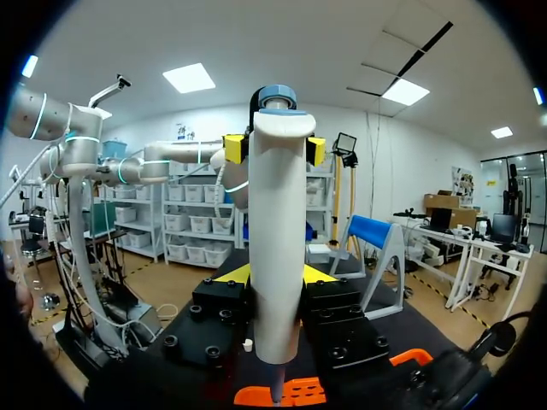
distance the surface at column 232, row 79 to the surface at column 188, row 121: 1.2 m
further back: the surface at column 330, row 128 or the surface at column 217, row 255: The surface at column 330, row 128
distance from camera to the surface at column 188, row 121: 2.7 m
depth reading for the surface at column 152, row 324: 0.8 m
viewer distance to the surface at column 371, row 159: 2.7 m
